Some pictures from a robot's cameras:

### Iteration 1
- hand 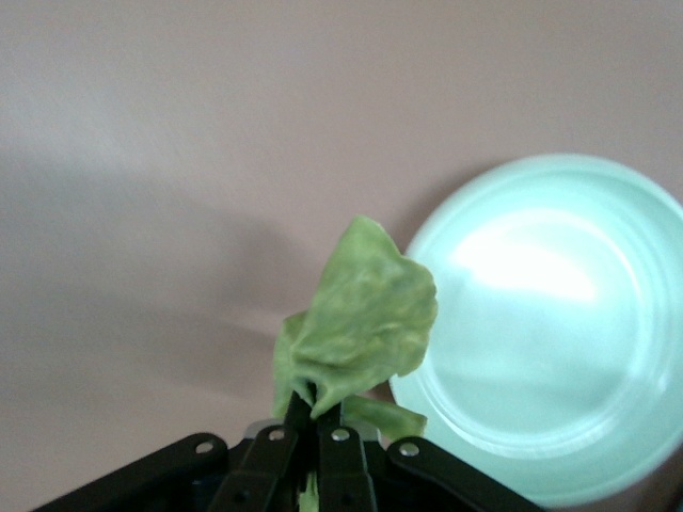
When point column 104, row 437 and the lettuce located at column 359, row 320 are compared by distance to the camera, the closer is the lettuce located at column 359, row 320.

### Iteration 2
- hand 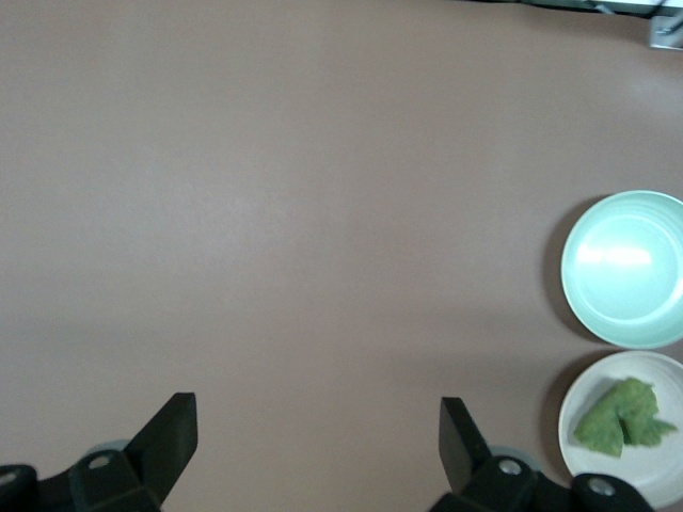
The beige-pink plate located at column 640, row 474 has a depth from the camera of 21.1 in.
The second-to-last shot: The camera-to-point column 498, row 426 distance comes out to 9.9 in.
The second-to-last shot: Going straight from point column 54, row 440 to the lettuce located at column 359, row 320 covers 8.5 in.
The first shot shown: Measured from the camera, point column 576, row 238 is 9.7 in away.
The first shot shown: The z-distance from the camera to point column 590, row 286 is 9.8 in.
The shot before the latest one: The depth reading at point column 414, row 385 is 9.3 in.
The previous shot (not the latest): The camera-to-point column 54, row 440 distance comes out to 9.5 in.
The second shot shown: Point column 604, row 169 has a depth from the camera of 21.1 in.
